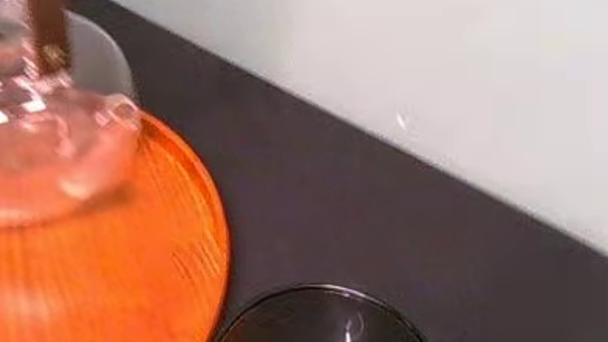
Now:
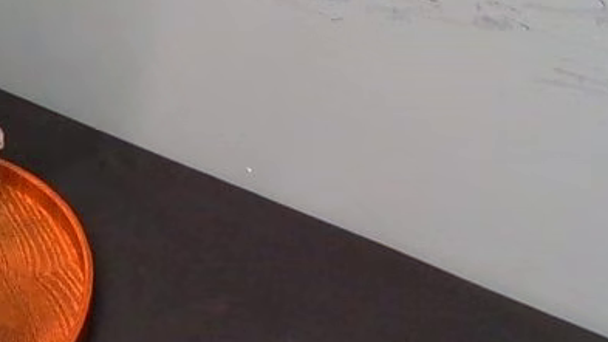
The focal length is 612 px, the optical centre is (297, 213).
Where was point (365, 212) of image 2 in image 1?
[533, 185]
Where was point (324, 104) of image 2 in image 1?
[495, 57]
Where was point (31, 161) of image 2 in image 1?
[174, 107]
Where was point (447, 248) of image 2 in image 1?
out of view
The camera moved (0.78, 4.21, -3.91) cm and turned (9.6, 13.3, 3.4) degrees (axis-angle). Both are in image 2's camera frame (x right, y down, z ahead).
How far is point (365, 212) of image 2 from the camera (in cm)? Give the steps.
Same point in image 1: (533, 185)
Lens distortion: small
Without the rotation = (533, 185) rotated by (-9.6, -13.3, -3.4) degrees = (382, 278)
Shift in y = 278 − 212 = 66 px
Pixels from centre = 278 − 213 = 65 px
Depth = (focal length × move down − pixels from centre × move ahead) ÷ shift = (612 × 4.21 − 65 × (-3.91)) ÷ 66 = (2576.52 − (-254.15)) ÷ 66 = 2830.67 ÷ 66 = 42.9 cm
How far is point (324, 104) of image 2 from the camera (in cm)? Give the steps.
Same point in image 1: (495, 57)
Lens distortion: small
Without the rotation = (495, 57) rotated by (-9.6, -13.3, -3.4) degrees = (337, 161)
Shift in y = 161 − 104 = 57 px
Pixels from centre = 161 − 213 = -52 px
Depth = (focal length × move down − pixels from centre × move ahead) ÷ shift = (612 × 4.21 − (-52) × (-3.91)) ÷ 57 = (2576.52 − 203.32) ÷ 57 = 2373.2 ÷ 57 = 41.6 cm
